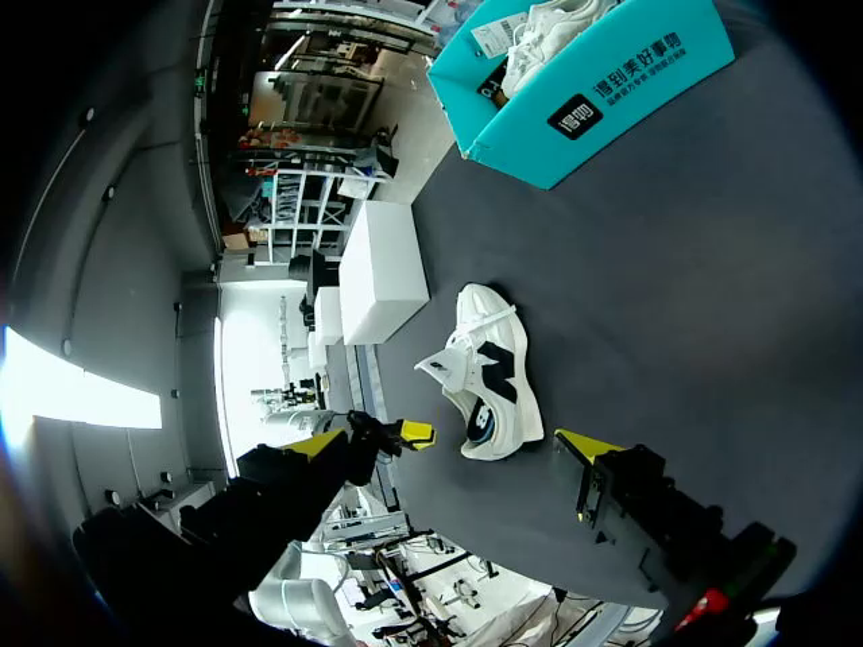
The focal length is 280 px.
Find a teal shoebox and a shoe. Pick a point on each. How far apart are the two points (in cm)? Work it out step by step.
Teal shoebox: at (544, 144), depth: about 27.4 cm
Shoe: at (480, 374), depth: about 39.9 cm
Gap in the image plane: about 29.4 cm
Depth gap = 39.9 - 27.4 = 12.5 cm
Straight-line distance = sqrt(gap in the image plane^2 + depth gap^2) = sqrt(29.4^2 + 12.5^2) = 31.9 cm
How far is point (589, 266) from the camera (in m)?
0.33
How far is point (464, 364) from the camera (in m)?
0.40
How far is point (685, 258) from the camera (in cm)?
21.9
